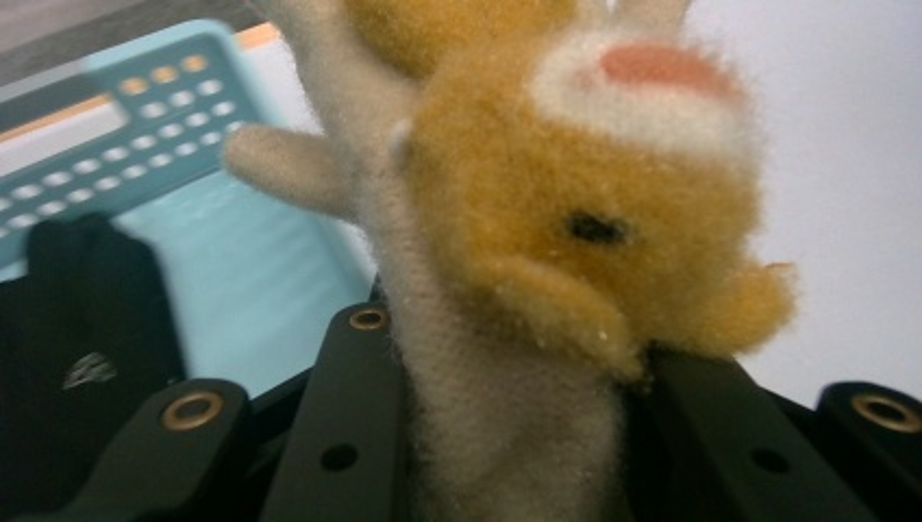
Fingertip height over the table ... 14 cm
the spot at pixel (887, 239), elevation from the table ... 0 cm
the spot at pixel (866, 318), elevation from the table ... 0 cm
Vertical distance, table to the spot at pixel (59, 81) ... 8 cm
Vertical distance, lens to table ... 24 cm
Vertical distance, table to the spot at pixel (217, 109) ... 4 cm
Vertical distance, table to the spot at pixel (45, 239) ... 3 cm
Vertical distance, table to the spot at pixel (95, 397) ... 4 cm
